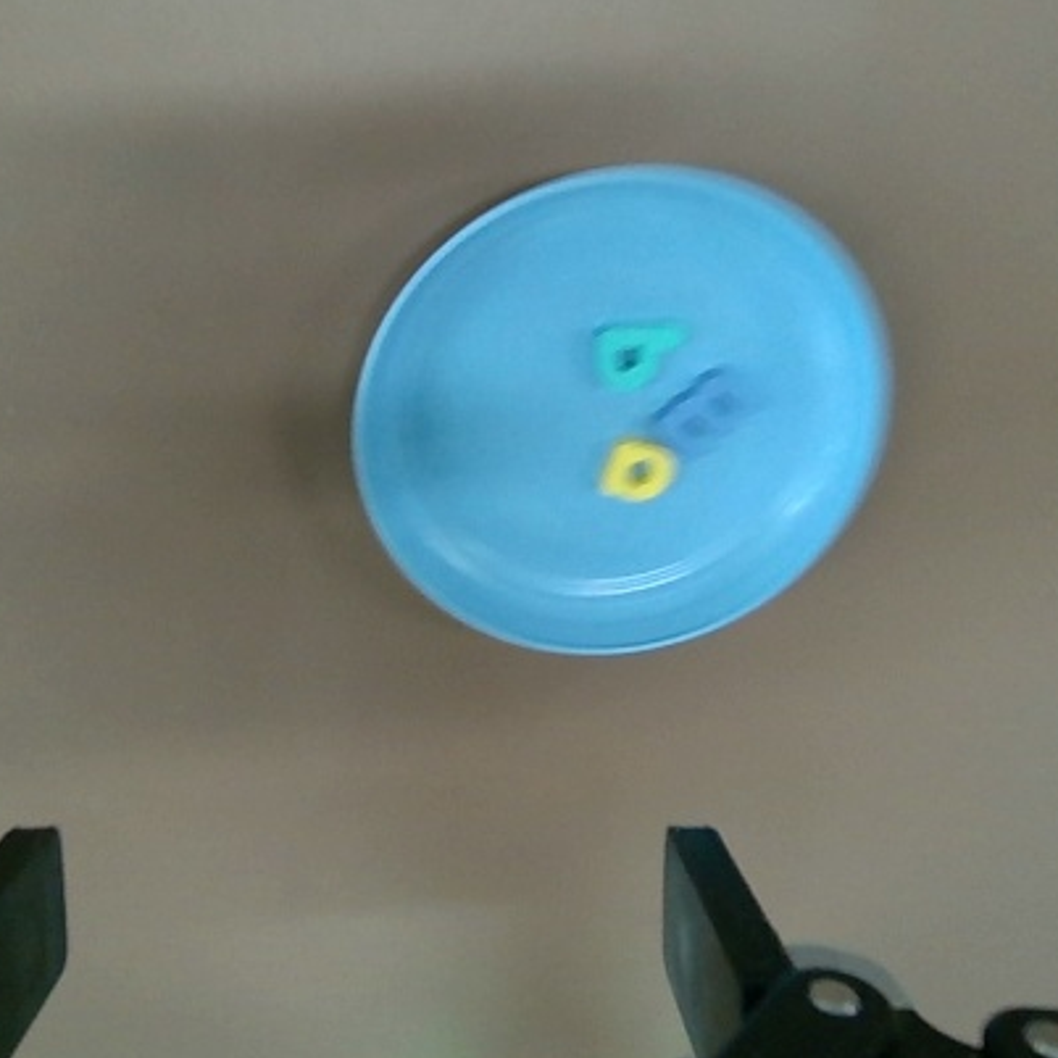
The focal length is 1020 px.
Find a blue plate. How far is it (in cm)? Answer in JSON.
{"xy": [625, 398], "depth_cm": 39.1}
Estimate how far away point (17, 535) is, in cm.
41.0
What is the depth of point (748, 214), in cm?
35.3
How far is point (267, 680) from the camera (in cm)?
44.4
